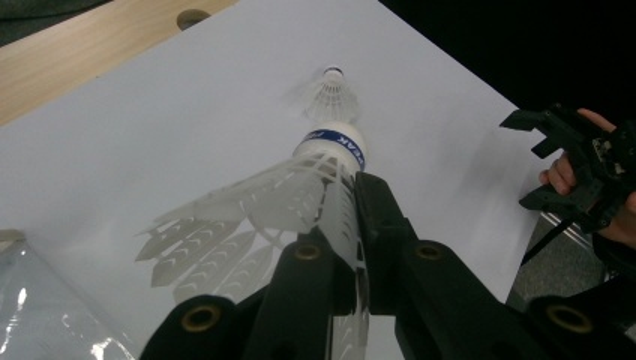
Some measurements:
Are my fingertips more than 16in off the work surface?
No
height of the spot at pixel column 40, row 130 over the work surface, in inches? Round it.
Approx. 0in
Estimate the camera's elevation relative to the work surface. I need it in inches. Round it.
Approx. 13in
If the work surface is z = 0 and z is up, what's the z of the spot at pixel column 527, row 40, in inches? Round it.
Approx. 1in
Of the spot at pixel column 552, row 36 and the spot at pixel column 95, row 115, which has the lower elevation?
The spot at pixel column 95, row 115
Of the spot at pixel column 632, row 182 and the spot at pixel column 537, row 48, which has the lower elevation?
The spot at pixel column 537, row 48
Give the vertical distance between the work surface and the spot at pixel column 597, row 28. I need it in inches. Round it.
Approx. 3in
